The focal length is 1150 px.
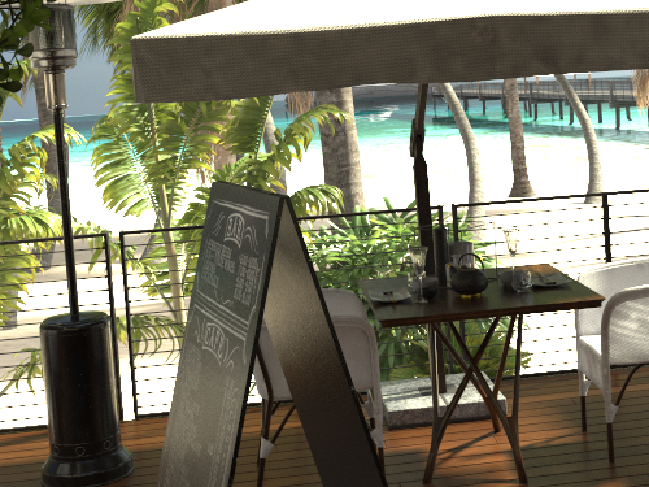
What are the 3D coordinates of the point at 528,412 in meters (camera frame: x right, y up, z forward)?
(1.01, -0.84, 5.72)

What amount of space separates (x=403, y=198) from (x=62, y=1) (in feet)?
114

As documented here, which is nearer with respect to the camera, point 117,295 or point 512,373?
point 512,373

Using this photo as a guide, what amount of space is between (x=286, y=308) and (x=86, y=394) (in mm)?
1943

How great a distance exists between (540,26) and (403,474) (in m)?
2.14

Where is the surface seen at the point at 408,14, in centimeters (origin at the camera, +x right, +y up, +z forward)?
(28, 77, 383)

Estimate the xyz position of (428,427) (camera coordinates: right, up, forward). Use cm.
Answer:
(51, -89, 563)

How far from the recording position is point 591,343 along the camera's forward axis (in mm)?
5102

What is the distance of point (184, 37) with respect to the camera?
373 centimetres

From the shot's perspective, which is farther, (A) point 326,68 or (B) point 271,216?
(A) point 326,68

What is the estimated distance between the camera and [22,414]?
14.2 metres

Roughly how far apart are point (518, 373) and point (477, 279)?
0.49m

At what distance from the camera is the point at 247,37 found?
3.74 m

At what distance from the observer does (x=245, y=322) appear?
3.20 m

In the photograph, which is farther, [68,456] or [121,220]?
[121,220]

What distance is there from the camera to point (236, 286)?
3346 millimetres

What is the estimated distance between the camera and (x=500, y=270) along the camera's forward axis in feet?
17.8

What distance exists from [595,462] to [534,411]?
831 millimetres

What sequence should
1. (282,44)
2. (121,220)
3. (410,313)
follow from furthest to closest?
(121,220)
(410,313)
(282,44)

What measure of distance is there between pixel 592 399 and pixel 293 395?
7.90 feet

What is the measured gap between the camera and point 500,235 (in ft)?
87.2

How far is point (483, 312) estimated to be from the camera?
4.58 m

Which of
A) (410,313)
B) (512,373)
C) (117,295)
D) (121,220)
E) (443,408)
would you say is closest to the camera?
(410,313)
